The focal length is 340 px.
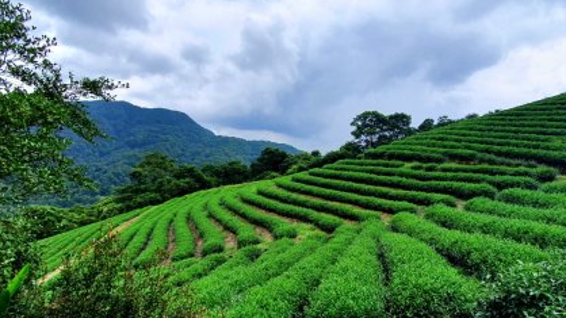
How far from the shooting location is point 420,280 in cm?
930

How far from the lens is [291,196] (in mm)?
30715

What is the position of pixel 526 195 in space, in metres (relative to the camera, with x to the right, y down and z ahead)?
(14.06, 2.12, 18.50)

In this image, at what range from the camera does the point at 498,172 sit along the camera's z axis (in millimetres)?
23807

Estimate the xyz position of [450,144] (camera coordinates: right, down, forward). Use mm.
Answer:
(16882, -1472, 32924)

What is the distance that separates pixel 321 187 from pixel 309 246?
14.9 m

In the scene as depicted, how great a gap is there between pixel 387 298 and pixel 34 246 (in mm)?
8507

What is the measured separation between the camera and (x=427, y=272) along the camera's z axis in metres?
10.1

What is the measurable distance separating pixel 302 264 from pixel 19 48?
11.0m

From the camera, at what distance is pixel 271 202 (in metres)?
30.5

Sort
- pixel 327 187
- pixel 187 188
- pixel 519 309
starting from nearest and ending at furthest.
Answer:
1. pixel 519 309
2. pixel 327 187
3. pixel 187 188

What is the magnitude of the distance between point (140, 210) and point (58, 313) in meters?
49.1

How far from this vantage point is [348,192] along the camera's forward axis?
93.9ft

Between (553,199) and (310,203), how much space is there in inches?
640

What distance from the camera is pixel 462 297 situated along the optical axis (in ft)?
27.9

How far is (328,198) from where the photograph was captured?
2897 cm

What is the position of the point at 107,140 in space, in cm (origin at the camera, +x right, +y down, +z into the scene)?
(-467, -50, 964)

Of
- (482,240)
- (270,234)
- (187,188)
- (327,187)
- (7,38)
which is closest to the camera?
(7,38)

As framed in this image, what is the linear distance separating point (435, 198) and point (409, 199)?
210 cm

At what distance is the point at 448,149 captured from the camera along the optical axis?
3151cm

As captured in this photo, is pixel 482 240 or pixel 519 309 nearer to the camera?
pixel 519 309

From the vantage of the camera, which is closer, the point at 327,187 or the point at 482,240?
the point at 482,240

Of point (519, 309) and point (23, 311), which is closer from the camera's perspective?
point (519, 309)
